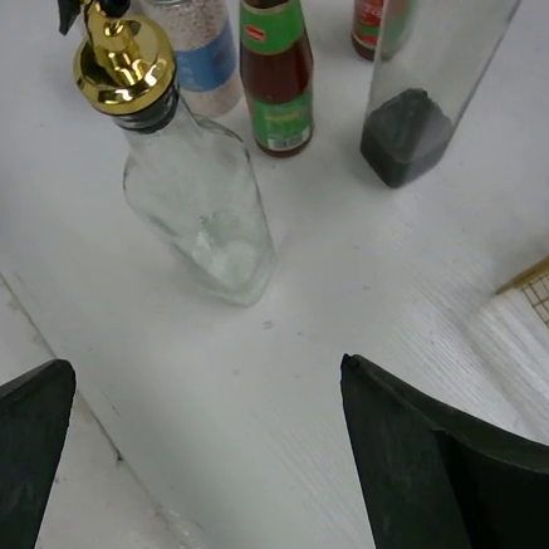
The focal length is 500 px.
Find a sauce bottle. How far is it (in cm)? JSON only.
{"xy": [275, 47], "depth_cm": 30.7}
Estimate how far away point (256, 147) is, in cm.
44.0
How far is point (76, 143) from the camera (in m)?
0.476
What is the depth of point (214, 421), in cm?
39.7
